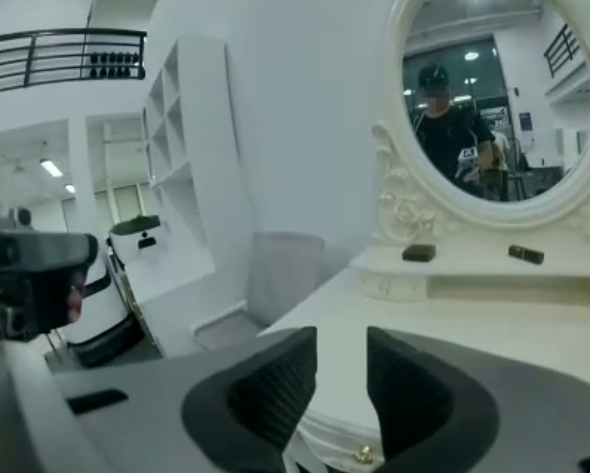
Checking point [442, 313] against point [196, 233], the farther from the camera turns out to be point [196, 233].
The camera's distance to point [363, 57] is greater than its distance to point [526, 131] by 203 mm.
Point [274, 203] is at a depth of 955 mm.
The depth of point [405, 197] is 493 mm.
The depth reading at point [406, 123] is 442 mm.
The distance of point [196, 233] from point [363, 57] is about 1521 mm.
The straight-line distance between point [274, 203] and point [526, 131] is 884 mm.
